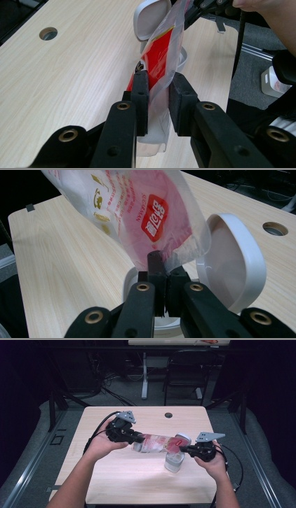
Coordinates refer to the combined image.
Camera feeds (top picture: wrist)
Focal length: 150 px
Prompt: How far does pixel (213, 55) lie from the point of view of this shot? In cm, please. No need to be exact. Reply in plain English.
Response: The range from the camera to pixel (213, 55) is 42cm.

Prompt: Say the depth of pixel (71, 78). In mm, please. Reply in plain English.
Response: The depth of pixel (71, 78) is 371mm.

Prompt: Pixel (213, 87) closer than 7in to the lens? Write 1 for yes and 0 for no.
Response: 0

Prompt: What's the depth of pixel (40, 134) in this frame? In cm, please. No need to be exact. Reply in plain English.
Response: Measured from the camera, pixel (40, 134) is 31cm away.

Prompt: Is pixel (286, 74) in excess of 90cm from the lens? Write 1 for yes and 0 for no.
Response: 0

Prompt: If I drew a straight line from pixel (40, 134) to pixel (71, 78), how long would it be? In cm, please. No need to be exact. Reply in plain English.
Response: From pixel (40, 134) to pixel (71, 78) it is 14cm.

